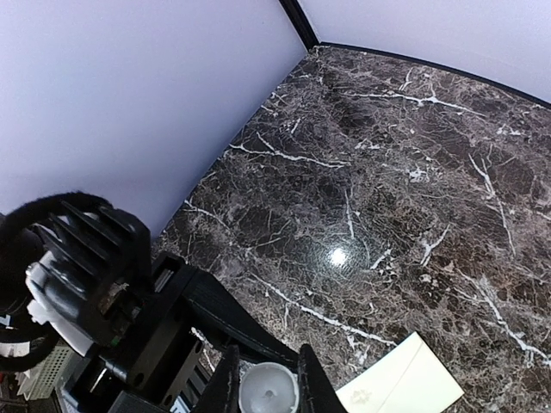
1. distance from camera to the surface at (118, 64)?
~18.1 inches
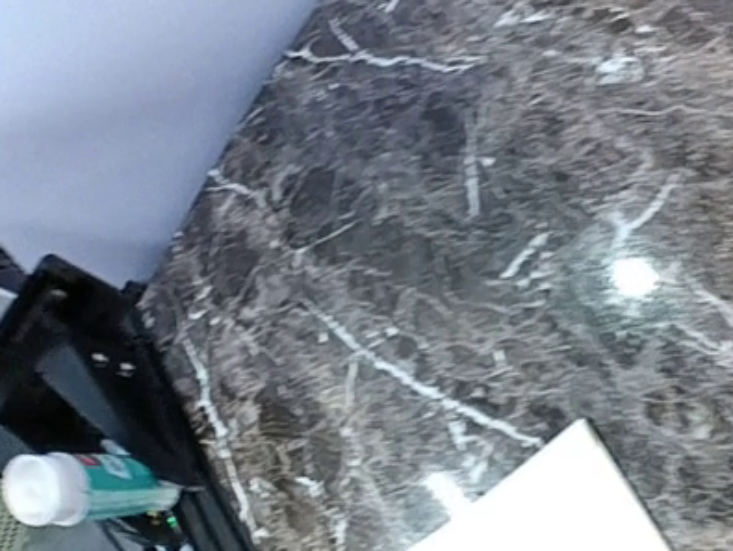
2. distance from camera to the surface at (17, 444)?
~8.7 inches
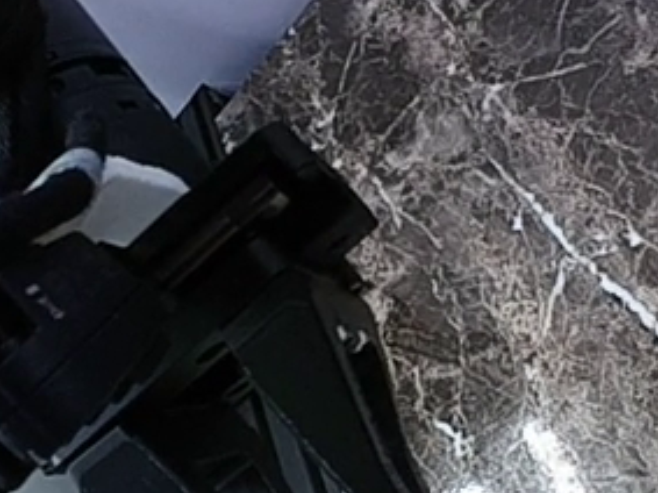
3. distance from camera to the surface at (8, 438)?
~3.2 inches
